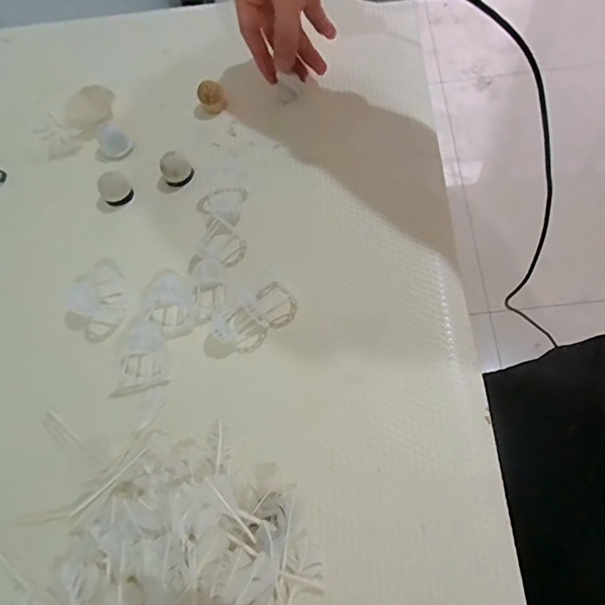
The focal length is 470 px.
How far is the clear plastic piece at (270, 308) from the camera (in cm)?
38.3
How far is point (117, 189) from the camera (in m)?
0.416
